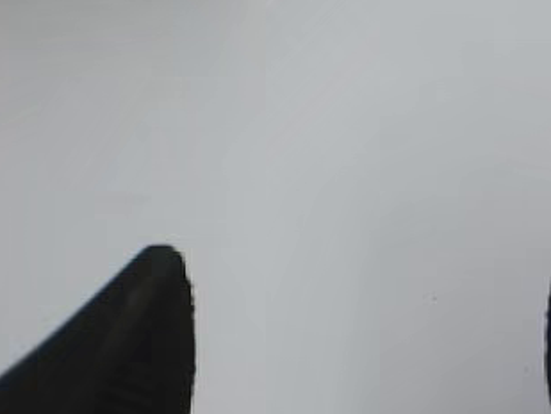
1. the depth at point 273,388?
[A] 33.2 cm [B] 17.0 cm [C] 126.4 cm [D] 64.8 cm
[A]
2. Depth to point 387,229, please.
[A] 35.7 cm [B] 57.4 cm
[A]
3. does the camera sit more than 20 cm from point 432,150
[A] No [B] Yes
[B]
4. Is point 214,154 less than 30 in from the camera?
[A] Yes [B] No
[A]
